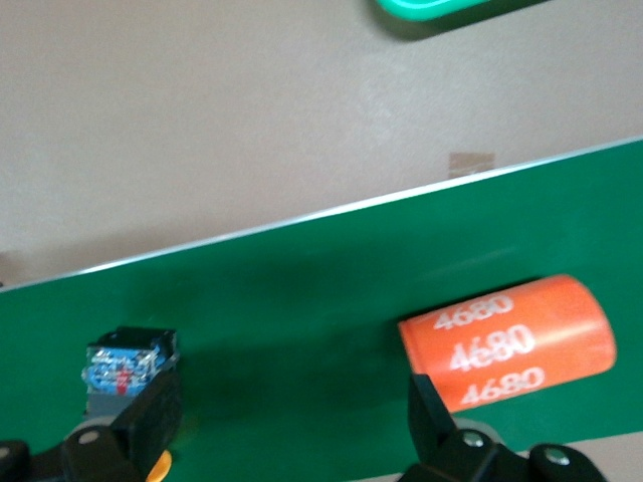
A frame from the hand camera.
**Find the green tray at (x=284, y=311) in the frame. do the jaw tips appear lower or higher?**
Lower.

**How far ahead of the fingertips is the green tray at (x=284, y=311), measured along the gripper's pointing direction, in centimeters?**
4.4 cm.

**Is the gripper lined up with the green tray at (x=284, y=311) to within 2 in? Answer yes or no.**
Yes.

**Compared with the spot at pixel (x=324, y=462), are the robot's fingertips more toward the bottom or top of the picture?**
Top.

